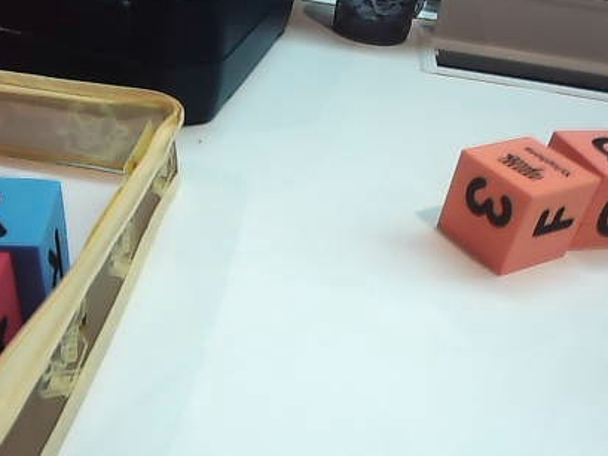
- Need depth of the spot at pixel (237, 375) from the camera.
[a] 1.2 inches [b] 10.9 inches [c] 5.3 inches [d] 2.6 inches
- [b] 10.9 inches
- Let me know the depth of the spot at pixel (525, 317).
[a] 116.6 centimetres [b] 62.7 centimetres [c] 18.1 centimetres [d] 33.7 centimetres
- [d] 33.7 centimetres
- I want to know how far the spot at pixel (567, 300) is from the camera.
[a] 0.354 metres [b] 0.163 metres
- [a] 0.354 metres
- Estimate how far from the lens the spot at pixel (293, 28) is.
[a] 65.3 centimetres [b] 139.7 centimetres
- [a] 65.3 centimetres
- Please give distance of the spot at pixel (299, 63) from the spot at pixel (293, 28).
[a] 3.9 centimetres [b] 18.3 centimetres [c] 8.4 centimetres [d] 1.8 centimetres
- [c] 8.4 centimetres
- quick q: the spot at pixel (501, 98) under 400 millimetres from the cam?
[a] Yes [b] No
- [b] No
